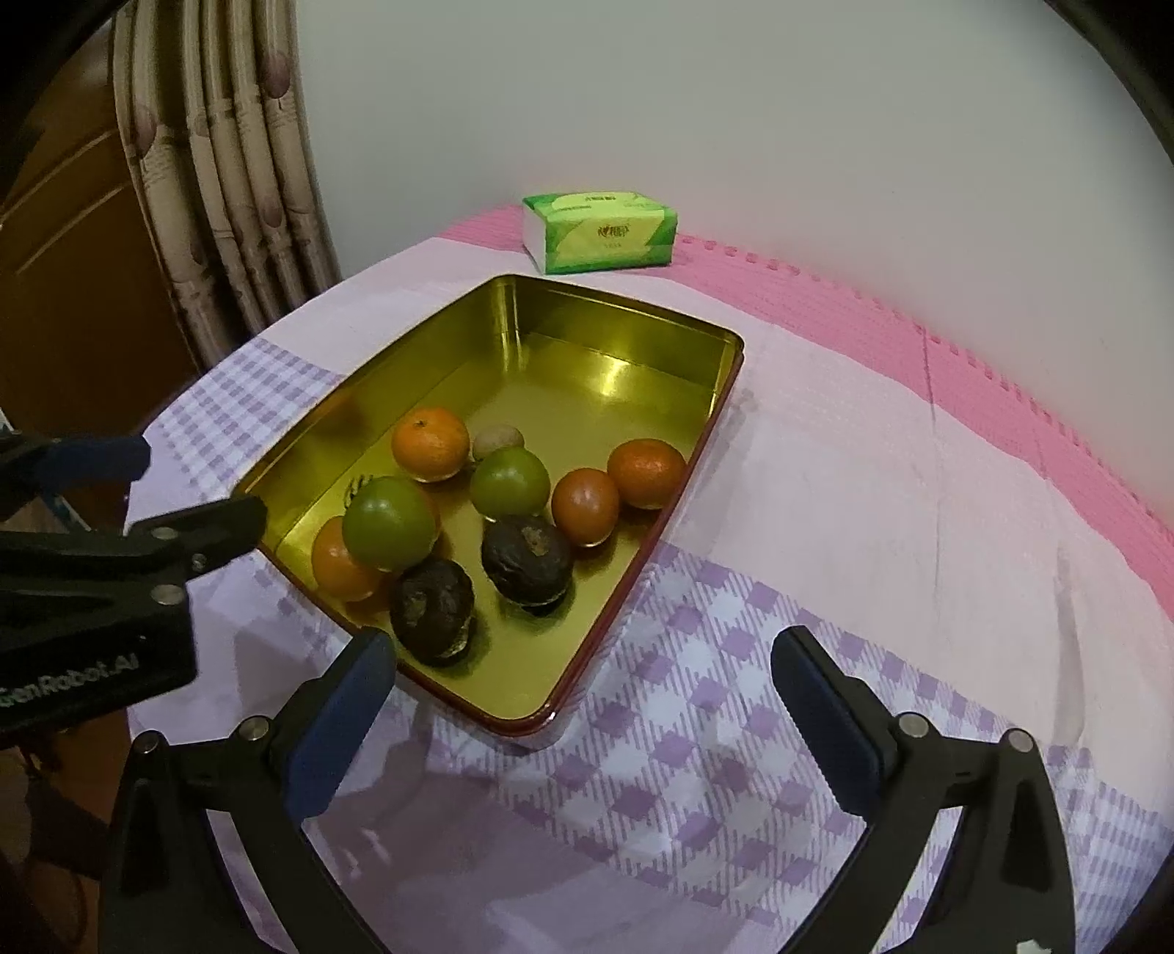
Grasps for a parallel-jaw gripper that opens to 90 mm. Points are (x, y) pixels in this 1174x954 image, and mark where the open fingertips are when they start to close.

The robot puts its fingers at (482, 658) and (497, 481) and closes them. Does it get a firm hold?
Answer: No

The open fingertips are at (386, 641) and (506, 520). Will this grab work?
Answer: No

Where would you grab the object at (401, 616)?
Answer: [[322, 603], [499, 523]]

